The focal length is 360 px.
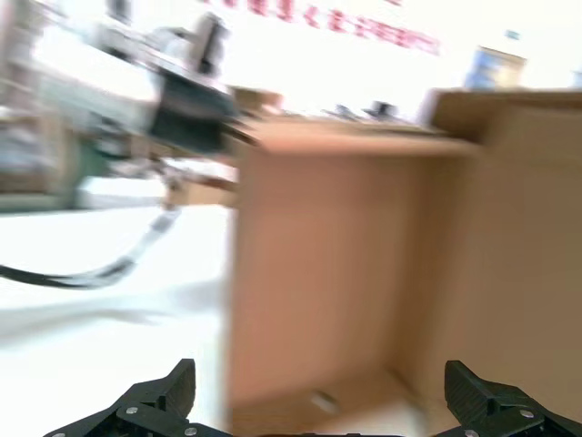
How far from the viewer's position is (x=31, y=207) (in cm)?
138.3

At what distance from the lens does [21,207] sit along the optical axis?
1375 millimetres

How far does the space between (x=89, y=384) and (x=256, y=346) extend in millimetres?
177

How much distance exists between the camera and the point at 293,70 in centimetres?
419.3

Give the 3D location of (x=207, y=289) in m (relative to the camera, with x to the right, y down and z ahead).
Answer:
(-0.124, 0.101, 0.518)

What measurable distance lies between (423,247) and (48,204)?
153.4cm

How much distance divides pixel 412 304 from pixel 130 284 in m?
0.39

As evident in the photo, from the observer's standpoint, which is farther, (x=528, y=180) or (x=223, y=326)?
(x=223, y=326)

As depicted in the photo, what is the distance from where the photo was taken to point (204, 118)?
1.245 feet

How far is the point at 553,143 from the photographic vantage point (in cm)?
25.6

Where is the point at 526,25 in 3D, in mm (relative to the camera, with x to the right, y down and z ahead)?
(3438, -2859, 5173)

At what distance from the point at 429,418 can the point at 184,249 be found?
0.45 metres

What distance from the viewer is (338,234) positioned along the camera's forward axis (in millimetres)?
330

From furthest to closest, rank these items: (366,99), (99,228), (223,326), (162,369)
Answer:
(366,99) > (99,228) > (223,326) > (162,369)

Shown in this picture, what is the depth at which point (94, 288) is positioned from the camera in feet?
1.60

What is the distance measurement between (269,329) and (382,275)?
0.13 metres

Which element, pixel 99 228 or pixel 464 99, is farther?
pixel 99 228

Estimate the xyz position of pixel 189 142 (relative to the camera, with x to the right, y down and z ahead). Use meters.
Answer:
(-0.113, -0.085, 0.388)

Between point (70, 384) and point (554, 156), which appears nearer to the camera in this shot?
point (554, 156)

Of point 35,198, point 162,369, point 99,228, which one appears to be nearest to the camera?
point 162,369

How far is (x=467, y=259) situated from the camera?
0.32m

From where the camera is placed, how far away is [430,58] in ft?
15.84

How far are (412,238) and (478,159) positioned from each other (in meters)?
0.10
